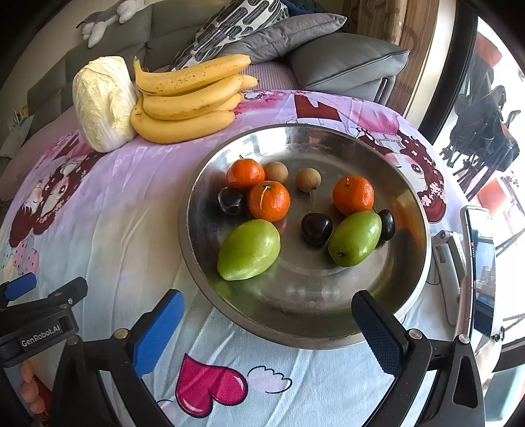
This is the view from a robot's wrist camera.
### Which item needs only a narrow doorway for the arm to carry it through, the steel bowl at (x=296, y=304) or the small brown round fruit at (x=307, y=178)?
the small brown round fruit

### Comparing the small brown round fruit at (x=307, y=178) with the steel bowl at (x=296, y=304), is it an error to call the small brown round fruit at (x=307, y=178) the smaller one?
no

